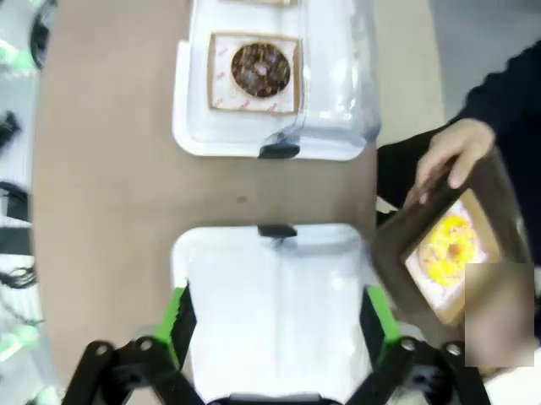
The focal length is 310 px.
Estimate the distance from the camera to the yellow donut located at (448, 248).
~35.9 cm.
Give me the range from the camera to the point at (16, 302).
~51.2 cm.
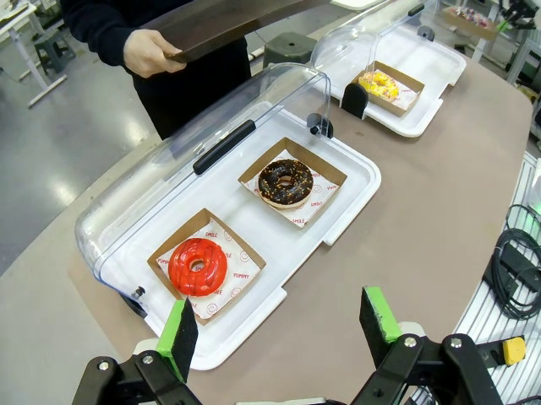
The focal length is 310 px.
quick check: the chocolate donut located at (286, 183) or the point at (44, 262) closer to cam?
The chocolate donut located at (286, 183).
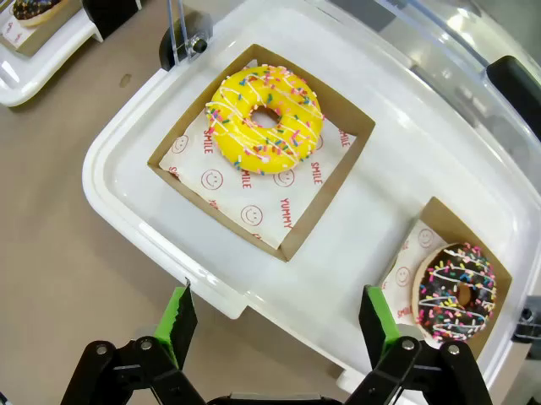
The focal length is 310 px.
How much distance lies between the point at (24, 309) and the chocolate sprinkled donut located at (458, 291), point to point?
~40.1 cm.
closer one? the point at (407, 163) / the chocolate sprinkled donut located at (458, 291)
The chocolate sprinkled donut located at (458, 291).
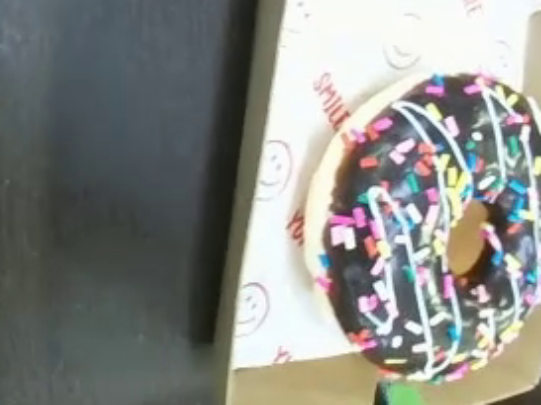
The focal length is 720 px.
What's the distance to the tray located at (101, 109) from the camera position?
~18.3 cm.
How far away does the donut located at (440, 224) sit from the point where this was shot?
~19.3 cm.
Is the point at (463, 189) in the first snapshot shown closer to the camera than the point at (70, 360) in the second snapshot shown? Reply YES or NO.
YES.
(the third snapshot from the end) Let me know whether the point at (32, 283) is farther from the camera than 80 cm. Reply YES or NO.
YES.
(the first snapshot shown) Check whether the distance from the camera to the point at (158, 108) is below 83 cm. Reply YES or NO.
YES.
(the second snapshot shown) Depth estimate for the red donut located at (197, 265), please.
~44.8 cm.
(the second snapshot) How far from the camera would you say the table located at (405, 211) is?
~51.0 cm.
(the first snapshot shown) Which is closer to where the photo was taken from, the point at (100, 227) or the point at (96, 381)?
The point at (96, 381).
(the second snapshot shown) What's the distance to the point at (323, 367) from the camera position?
~39.6 cm.
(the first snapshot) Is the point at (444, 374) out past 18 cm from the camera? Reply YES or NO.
NO.
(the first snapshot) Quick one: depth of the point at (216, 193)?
~46.3 cm.
